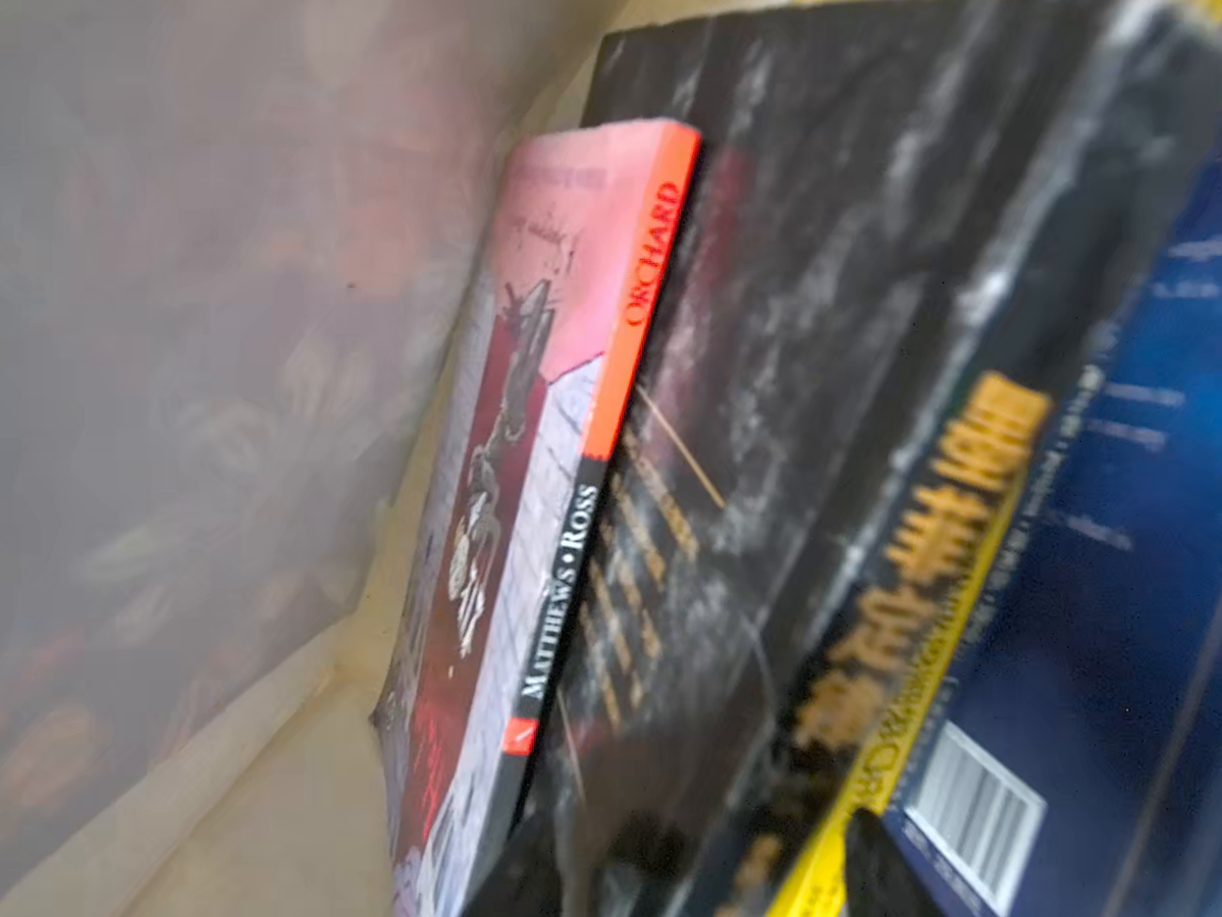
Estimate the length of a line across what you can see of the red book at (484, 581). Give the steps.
Actual span ≈ 18.2 cm
Edges: (394, 907), (613, 124)
Span in the image = √((613 − 394)² + (907 − 124)²) = 813 px
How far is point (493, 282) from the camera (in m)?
0.166
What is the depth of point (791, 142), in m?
0.082
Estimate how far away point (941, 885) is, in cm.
11.3
